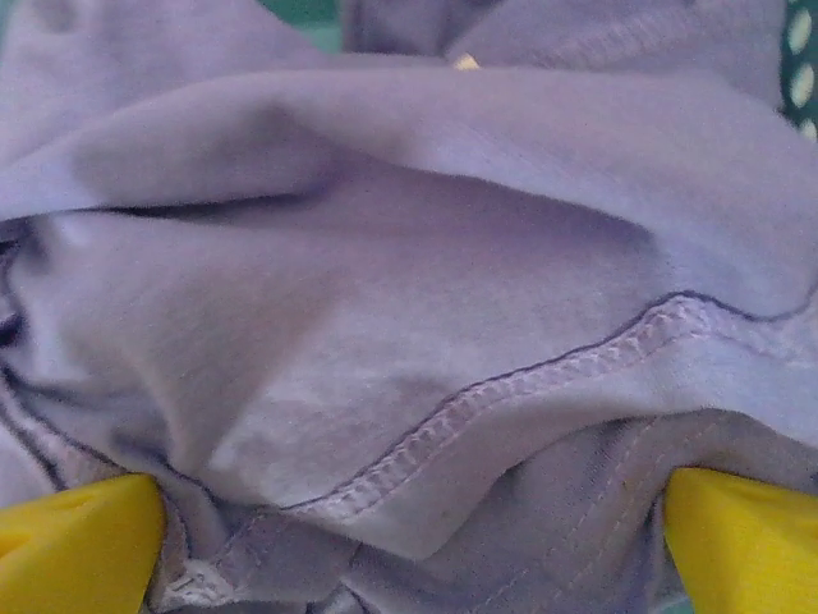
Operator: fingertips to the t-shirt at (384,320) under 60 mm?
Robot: yes
